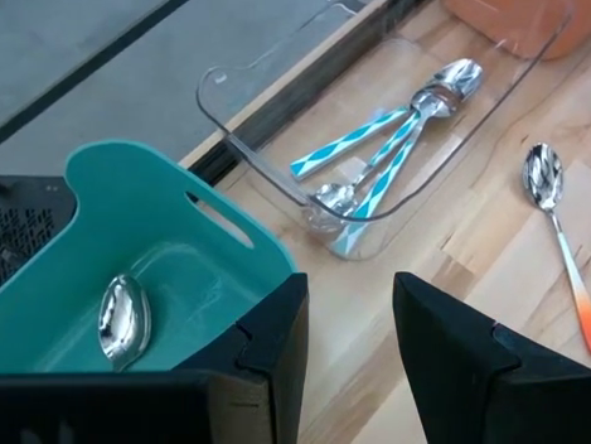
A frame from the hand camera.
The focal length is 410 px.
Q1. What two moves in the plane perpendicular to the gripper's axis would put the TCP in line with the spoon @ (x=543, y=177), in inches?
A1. 7.0 in to the right, 1.0 in down

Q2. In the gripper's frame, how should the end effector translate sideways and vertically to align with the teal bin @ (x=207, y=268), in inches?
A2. 3.9 in to the left, 3.7 in down

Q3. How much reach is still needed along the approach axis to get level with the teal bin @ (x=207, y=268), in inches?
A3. 8.0 in

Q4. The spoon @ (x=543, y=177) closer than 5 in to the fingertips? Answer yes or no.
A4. no

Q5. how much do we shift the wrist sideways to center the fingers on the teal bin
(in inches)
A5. 3.9 in to the left

